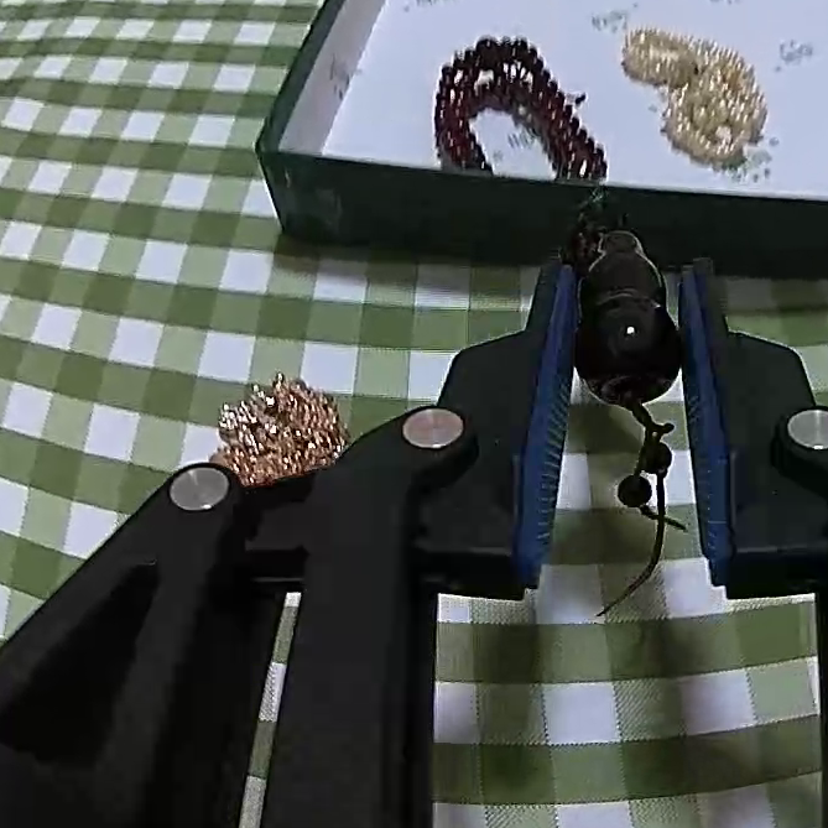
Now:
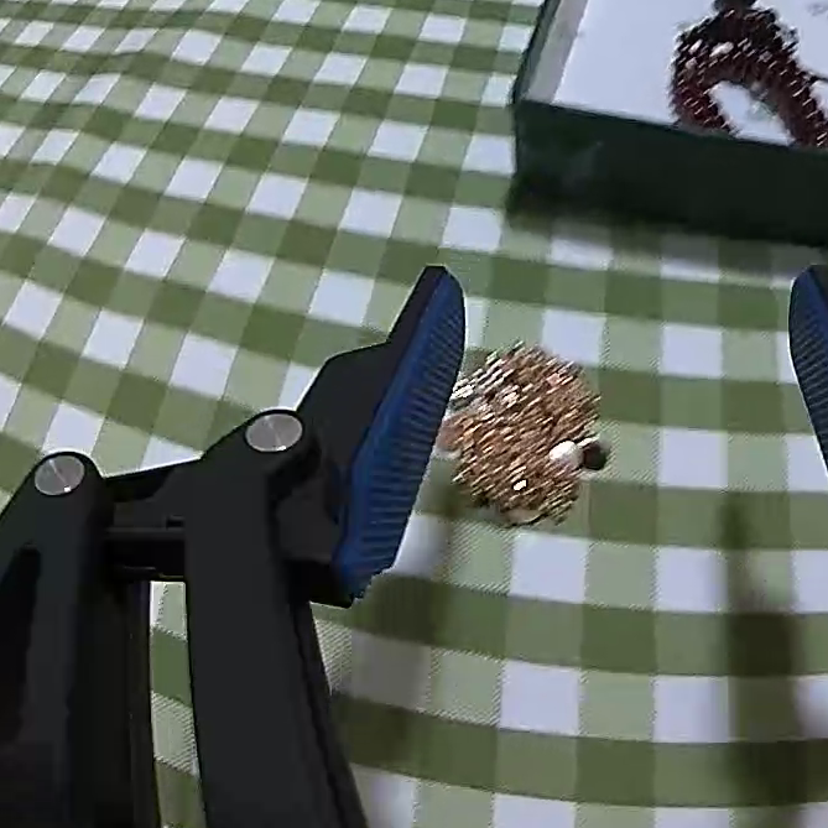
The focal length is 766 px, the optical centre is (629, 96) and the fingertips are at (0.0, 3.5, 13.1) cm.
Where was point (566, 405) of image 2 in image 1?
[315, 432]
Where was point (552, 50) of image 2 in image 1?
[315, 94]
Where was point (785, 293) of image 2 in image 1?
[526, 316]
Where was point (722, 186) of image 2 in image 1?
[459, 218]
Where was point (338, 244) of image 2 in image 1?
[133, 293]
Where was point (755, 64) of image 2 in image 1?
[518, 90]
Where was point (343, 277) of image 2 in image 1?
[137, 323]
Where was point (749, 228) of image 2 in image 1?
[500, 254]
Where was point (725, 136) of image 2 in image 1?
[471, 169]
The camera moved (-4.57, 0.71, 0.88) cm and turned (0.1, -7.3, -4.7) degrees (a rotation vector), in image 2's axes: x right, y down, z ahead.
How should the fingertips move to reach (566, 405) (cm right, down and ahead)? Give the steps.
Match in image 1: (315, 432)
Lens distortion: too large to triangulate
Depth by eye ≈ 15.9 cm
Right of the camera ≈ -1.4 cm
Down from the camera ≈ 6.8 cm
From the fingertips = (right, down, depth) - fingertips = (-1.4, 6.8, 15.9) - (0.0, 3.5, 13.1) = (-1.4, 3.3, 2.8) cm
Between the fingers? no
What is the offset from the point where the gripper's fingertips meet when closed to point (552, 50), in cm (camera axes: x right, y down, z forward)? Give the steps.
Match in image 1: (315, 94)
Lens distortion: too large to triangulate
Depth by eye ≈ 22.7 cm
Right of the camera = (x - centre x) * depth / focal length = (552 - 629) * 22.7 / 766 = -2.3 cm
Down from the camera = (y - centre y) * depth / focal length = (50 - 96) * 22.7 / 766 = -1.4 cm
From the fingertips = (right, down, depth) - fingertips = (-2.3, -1.4, 22.7) - (0.0, 3.5, 13.1) = (-2.3, -4.9, 9.6) cm
Between the fingers? no
